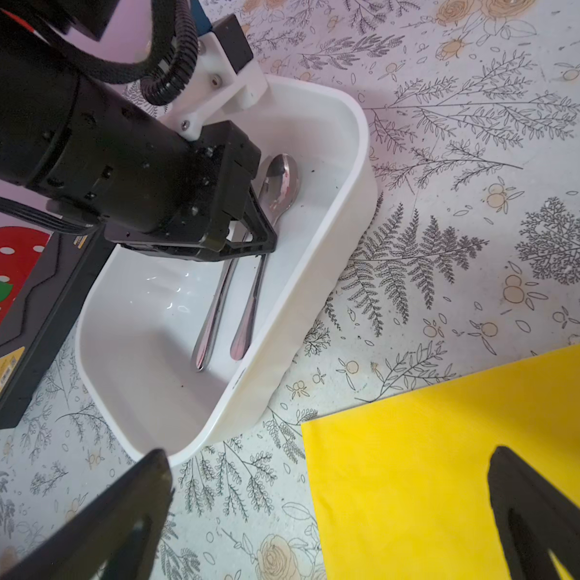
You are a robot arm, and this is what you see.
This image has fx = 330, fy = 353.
If the image were cropped to keep only x >= width / 2, would the part of the black box at <21, 326> be cut out?
yes
If a hook dragged the black box at <21, 326> horizontally until it reached the nearer side edge of the picture, would it move right or left?
left
